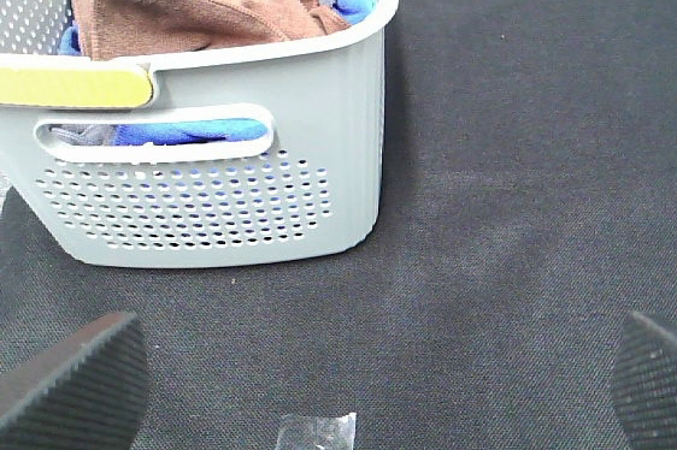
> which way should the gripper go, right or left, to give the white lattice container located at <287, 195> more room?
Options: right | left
right
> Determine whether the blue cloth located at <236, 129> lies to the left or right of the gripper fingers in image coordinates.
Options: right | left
left
